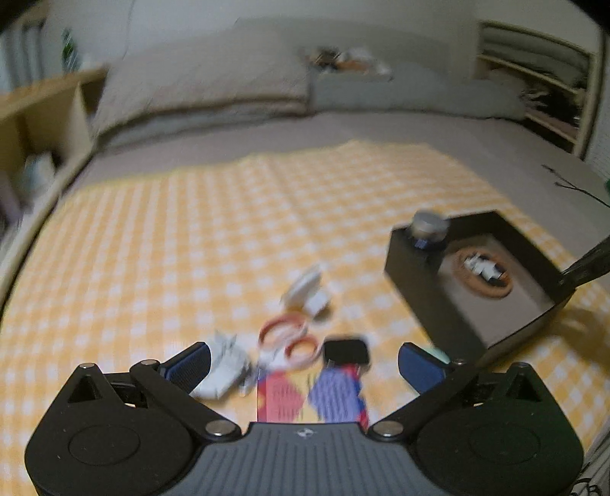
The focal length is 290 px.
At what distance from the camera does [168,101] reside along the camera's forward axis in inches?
26.60

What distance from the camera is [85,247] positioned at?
383 mm

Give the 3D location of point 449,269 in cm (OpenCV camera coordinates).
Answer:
(19.9, -1.0, 35.1)

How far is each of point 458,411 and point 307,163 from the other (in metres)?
0.616

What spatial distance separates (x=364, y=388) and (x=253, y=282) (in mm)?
179

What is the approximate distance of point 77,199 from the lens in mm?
518

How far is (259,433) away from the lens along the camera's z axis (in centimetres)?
5.9

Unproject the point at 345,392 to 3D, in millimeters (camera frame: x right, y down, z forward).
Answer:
(36, 95, 219)

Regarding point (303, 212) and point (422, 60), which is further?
point (422, 60)

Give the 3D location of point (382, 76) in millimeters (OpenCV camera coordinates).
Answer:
(327, -815, 923)

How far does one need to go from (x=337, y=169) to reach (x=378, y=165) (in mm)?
96

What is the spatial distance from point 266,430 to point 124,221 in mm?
511

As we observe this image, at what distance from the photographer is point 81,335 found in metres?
0.259

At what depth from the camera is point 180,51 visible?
27.43 inches

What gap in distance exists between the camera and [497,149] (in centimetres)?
74.6

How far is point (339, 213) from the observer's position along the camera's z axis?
0.460 meters

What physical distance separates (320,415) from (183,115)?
894 millimetres

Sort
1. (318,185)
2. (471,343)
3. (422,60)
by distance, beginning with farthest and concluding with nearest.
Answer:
(422,60)
(318,185)
(471,343)

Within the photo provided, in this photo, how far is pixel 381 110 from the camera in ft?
3.187

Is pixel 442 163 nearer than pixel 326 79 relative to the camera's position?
Yes

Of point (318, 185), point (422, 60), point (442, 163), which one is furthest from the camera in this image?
point (422, 60)

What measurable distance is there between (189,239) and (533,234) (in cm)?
61.5

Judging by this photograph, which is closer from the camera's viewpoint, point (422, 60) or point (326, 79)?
point (326, 79)
